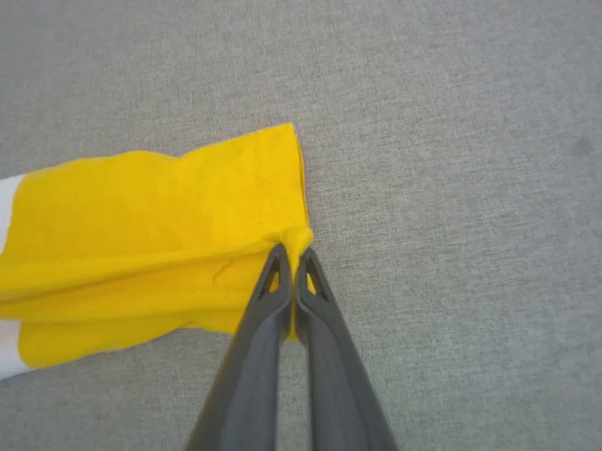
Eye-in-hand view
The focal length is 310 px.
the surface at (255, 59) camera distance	16.4 centimeters
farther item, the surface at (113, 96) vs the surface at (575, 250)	the surface at (113, 96)
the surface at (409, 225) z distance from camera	13.4 centimeters
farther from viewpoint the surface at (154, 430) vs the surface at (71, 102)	the surface at (71, 102)
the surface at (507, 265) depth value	12.9 centimeters
